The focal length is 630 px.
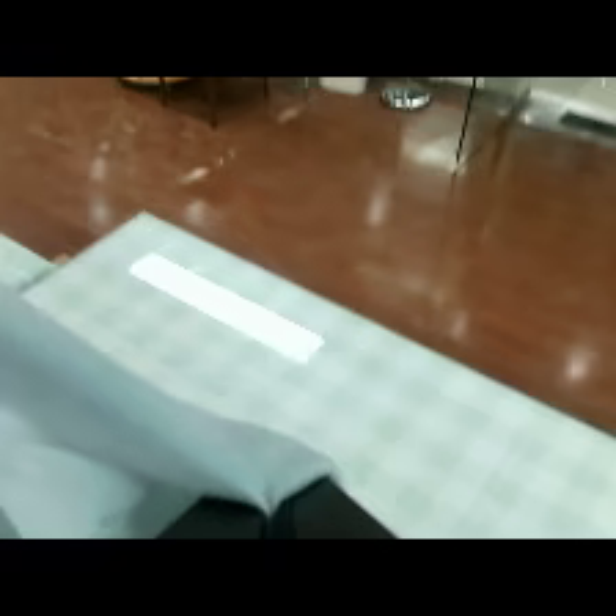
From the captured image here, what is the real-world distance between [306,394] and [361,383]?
7.7 cm

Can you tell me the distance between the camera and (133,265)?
40.88 inches

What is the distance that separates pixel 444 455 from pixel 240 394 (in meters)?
0.28

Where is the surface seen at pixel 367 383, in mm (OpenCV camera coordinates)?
(136, 56, 857)

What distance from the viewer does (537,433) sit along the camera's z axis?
791mm

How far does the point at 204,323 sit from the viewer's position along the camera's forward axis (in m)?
0.94

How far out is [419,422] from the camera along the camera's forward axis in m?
0.81

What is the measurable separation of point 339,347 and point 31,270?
53.2 cm

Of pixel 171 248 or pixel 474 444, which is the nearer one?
pixel 474 444

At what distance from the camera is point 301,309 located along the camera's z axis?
95.0 centimetres

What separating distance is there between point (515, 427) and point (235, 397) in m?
0.36

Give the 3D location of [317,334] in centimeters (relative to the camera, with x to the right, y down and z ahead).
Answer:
(7.3, -1.2, 91.8)

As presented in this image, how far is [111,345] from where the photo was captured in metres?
0.93

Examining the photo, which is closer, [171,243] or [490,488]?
[490,488]

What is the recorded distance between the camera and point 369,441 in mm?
801

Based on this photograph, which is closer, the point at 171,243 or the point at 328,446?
the point at 328,446

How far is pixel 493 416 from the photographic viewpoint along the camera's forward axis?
81.1 centimetres

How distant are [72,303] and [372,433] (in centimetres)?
50.7

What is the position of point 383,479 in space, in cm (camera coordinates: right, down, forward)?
(14.1, 16.7, 76.6)

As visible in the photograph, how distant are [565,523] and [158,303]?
629 millimetres

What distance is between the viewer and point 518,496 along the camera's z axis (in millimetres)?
743
